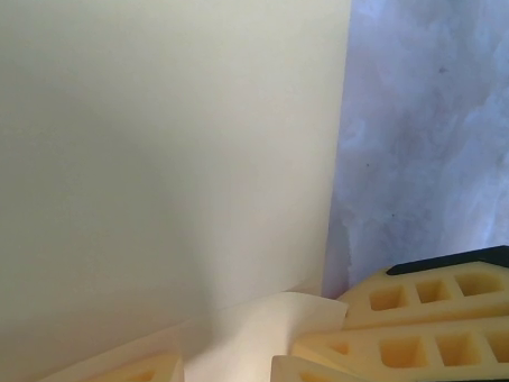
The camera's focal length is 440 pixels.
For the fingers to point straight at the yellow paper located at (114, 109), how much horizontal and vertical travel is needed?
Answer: 1.9 centimetres left and 5.5 centimetres up to line up with the yellow paper located at (114, 109).
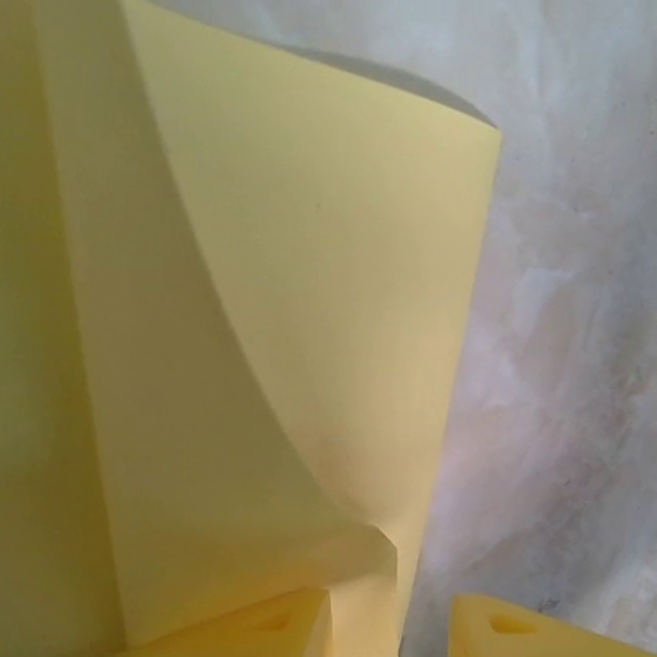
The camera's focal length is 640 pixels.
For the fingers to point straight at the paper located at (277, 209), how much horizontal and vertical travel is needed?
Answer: 1.3 centimetres left and 5.9 centimetres up to line up with the paper located at (277, 209).
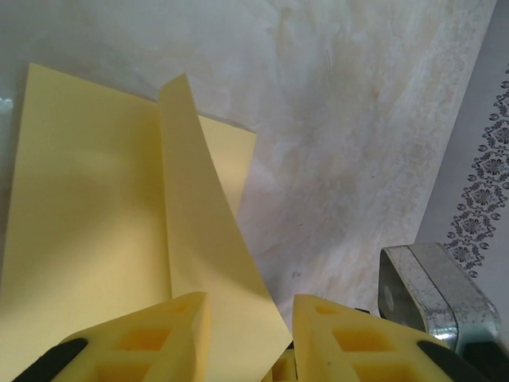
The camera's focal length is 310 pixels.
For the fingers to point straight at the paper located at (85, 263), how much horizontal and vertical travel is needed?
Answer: 5.7 centimetres left and 0.4 centimetres up to line up with the paper located at (85, 263).
